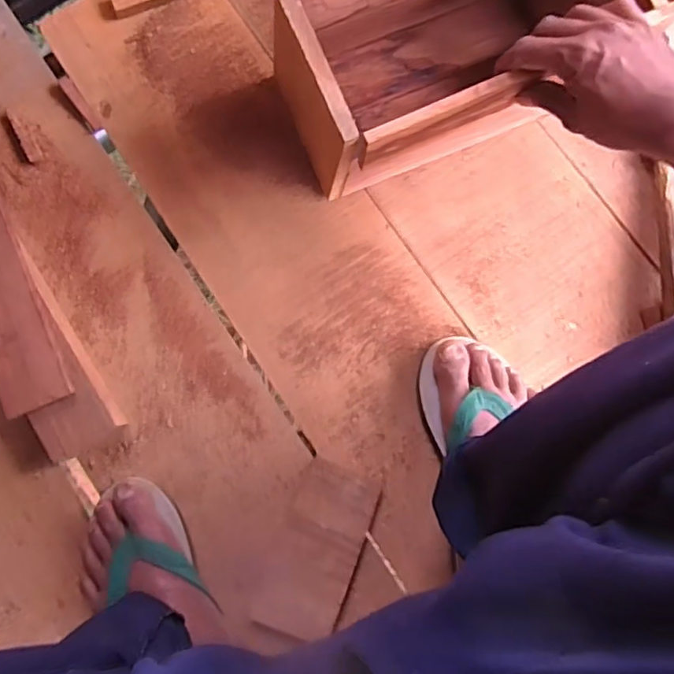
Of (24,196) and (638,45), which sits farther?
(24,196)

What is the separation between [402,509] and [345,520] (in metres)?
0.06

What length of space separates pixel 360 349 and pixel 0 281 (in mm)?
355

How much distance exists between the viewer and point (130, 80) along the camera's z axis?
0.57 metres

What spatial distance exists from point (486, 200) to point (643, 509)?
412mm

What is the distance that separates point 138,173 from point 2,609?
44.3cm

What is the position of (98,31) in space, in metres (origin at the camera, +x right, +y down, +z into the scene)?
(-0.260, -0.332, 0.572)

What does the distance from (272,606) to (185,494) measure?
13.1 cm

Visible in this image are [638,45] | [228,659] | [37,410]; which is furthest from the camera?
[37,410]

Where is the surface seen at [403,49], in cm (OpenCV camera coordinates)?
(6.6, -30.1, 58.6)

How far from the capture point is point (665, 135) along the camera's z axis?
39.7 cm

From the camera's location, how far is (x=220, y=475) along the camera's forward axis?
0.55 meters

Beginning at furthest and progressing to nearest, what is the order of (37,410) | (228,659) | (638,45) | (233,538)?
(233,538), (37,410), (638,45), (228,659)

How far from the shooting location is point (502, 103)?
484 mm

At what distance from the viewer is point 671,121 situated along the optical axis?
0.39 meters

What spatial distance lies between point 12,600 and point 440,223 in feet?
1.82

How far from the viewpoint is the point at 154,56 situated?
0.58 m

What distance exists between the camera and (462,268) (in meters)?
0.59

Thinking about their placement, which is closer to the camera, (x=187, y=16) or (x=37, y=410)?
(x=37, y=410)

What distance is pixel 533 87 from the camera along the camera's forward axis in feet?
1.53

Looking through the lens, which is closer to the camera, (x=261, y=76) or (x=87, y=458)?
(x=87, y=458)

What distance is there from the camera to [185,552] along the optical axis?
51.7cm

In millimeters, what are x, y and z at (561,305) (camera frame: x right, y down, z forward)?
(221, -34, 594)
